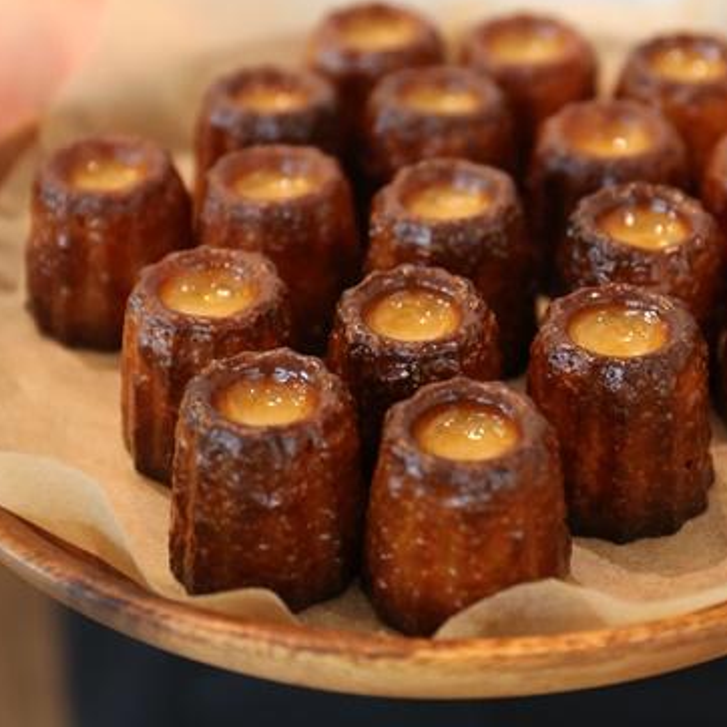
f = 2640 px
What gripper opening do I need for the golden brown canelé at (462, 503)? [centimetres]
Roughly 5.2 centimetres.
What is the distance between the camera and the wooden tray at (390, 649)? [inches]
25.0 inches.
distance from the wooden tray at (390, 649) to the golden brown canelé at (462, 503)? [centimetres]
My estimate is 4.5 centimetres.
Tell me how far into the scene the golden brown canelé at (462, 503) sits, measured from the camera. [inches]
26.1 inches.
